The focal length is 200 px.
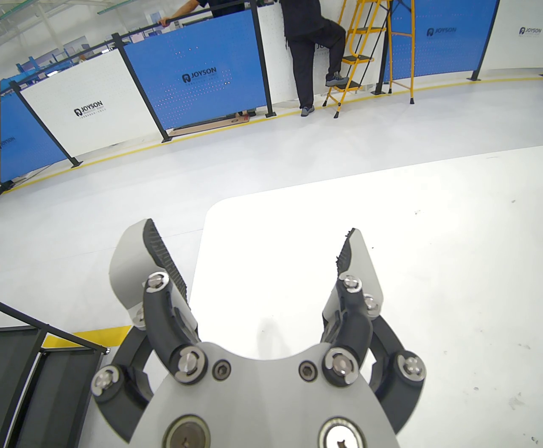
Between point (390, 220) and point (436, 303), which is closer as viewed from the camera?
point (436, 303)

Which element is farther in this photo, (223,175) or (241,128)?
(241,128)

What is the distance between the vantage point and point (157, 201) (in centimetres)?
170.2

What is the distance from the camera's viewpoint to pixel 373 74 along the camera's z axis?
238.9 cm

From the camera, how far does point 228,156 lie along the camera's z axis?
2.02 meters

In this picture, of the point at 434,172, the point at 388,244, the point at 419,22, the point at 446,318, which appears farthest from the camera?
the point at 419,22

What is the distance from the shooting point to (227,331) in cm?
26.6

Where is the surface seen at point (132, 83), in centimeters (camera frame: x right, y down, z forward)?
(-144.6, -160.3, 211.7)

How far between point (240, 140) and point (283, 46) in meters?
1.11

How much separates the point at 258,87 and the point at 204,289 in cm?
269.6

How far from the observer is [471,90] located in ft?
7.25

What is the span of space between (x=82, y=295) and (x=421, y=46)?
4.02 m

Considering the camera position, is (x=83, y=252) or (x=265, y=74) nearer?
(x=83, y=252)

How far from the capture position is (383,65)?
2288 mm

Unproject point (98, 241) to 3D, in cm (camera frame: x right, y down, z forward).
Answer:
(-125.7, 8.9, 149.3)

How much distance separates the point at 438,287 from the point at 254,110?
290.5cm

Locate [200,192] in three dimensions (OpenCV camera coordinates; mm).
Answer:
(-527, -303, 1678)

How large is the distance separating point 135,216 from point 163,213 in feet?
0.81

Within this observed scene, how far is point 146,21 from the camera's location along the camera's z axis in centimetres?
241.2

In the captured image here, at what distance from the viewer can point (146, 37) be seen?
1875 mm

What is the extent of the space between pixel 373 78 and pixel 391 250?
10.107 feet

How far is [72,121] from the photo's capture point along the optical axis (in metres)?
2.26

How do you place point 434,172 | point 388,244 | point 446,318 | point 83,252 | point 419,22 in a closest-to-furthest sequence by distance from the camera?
point 446,318, point 388,244, point 434,172, point 83,252, point 419,22
